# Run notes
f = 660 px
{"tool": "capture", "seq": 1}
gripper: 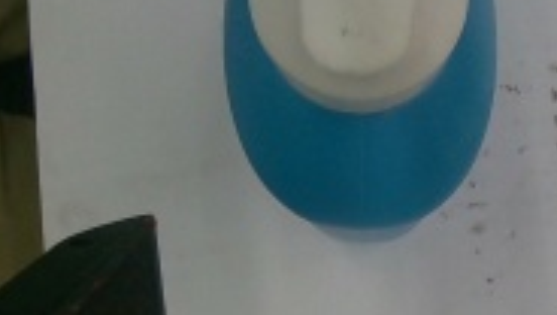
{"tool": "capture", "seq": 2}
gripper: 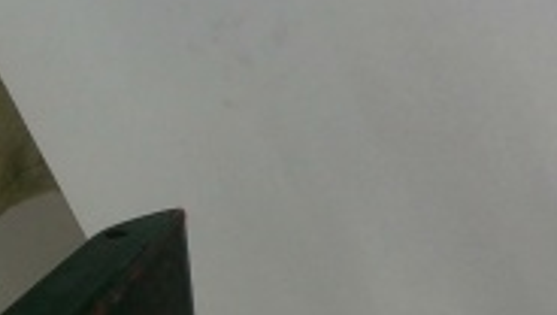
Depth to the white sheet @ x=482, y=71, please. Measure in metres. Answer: 0.175 m
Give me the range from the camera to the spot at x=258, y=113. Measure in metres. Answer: 0.196 m
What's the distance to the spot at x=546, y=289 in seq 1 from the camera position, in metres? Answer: 0.266 m
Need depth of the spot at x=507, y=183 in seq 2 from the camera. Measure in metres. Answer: 0.175 m
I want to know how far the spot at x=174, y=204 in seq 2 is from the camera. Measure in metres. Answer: 0.206 m
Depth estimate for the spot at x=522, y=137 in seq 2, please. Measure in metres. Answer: 0.173 m
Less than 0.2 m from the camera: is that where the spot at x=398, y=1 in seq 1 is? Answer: yes
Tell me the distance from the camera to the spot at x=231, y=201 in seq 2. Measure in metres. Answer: 0.201 m
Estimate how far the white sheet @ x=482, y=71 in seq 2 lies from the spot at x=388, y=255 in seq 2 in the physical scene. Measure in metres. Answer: 0.058 m
